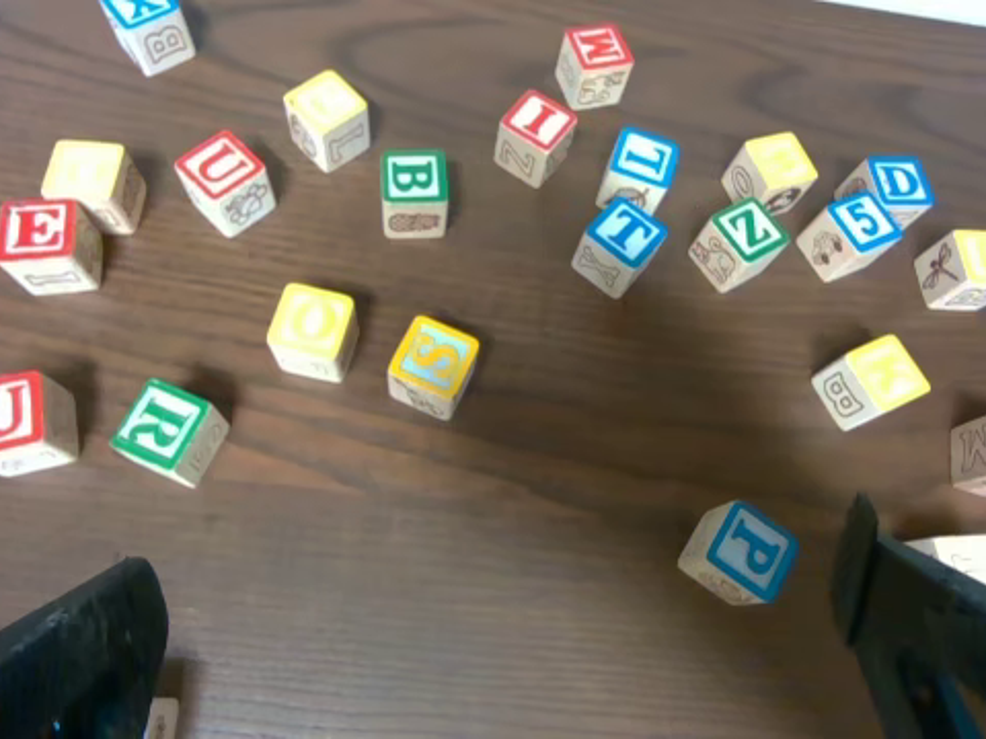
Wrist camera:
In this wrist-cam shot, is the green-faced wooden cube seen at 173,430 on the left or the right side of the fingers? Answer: left
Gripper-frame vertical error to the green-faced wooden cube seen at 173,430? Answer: down: 5.7 cm
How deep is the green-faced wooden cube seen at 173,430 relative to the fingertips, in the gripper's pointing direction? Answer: approx. 14.9 cm
